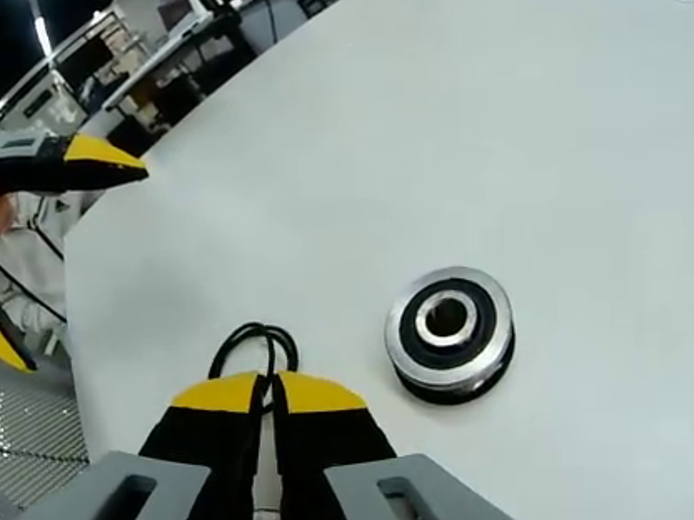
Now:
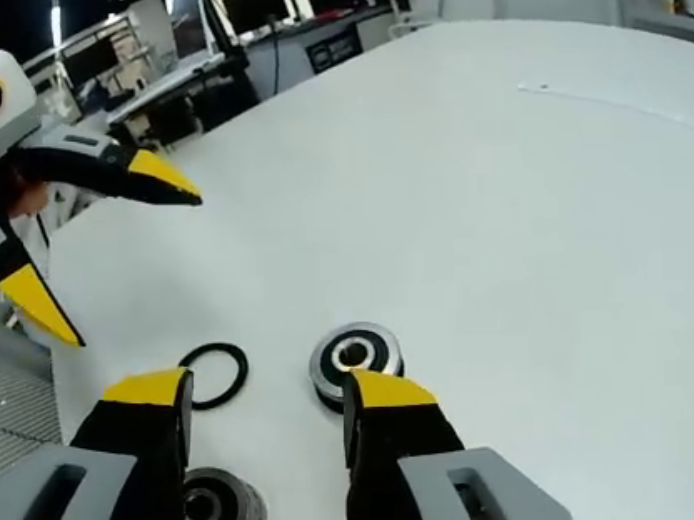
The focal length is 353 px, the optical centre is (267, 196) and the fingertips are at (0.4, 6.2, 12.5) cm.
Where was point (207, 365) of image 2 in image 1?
[245, 358]
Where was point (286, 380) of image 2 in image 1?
[352, 362]
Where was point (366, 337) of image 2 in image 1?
[460, 289]
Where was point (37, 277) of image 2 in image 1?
out of view
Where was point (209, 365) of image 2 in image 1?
[247, 358]
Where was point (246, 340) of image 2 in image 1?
[287, 320]
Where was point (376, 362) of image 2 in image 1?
[480, 324]
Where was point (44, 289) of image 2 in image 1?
out of view
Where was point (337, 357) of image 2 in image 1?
[424, 323]
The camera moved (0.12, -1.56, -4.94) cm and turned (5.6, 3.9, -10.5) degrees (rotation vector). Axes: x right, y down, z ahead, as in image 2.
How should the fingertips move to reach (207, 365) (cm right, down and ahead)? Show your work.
Same point in image 1: (245, 358)
Lens distortion: too large to triangulate
Depth: about 18.7 cm
Right of the camera: about -3.5 cm
Down from the camera: about 9.9 cm
From the fingertips = (right, down, depth) - fingertips = (-3.5, 9.9, 18.7) - (0.4, 6.2, 12.5) = (-3.9, 3.7, 6.2) cm
Between the fingers? no
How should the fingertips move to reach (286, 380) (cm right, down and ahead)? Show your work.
Same point in image 1: (352, 362)
Lens distortion: too large to triangulate
Depth: about 16.3 cm
Right of the camera: about 0.9 cm
Down from the camera: about 9.5 cm
From the fingertips = (right, down, depth) - fingertips = (0.9, 9.5, 16.3) - (0.4, 6.2, 12.5) = (0.5, 3.3, 3.8) cm
Between the fingers? no
